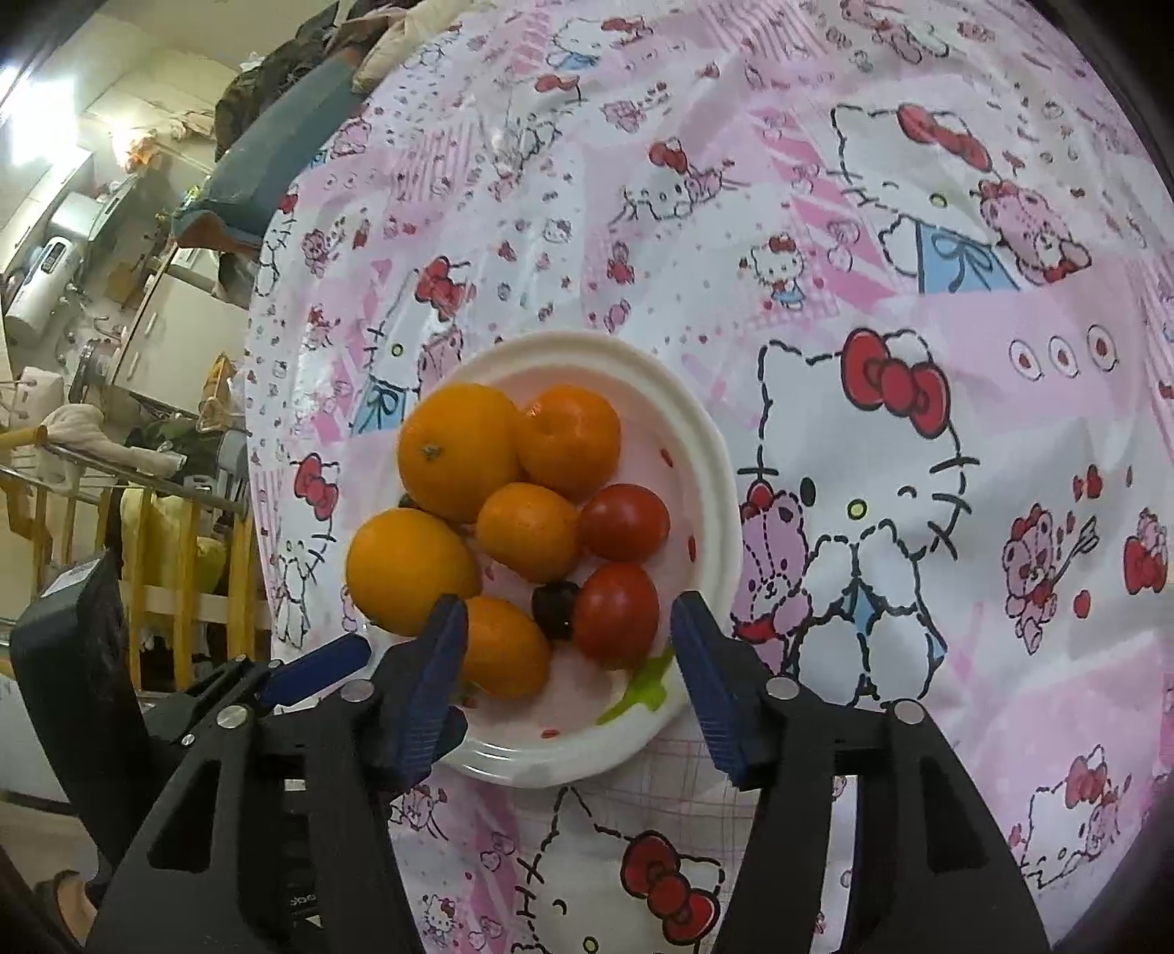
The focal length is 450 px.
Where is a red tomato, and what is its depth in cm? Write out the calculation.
Position in the image: (615, 615)
Edge pixels: (575, 604), (657, 627)
Apparent size = √((657 − 575)² + (627 − 604)²) = 85 px
True size ≈ 3.0 cm
Depth = focal length × true size ÷ apparent size = 450 × 3.0 ÷ 85 = 15.9 cm
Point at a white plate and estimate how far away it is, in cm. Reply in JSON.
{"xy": [705, 456], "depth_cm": 15.0}
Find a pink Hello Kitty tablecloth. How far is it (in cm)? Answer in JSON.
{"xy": [918, 382], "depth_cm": 11.8}
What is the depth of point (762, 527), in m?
0.148
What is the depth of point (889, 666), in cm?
10.7
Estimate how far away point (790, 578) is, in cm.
13.5
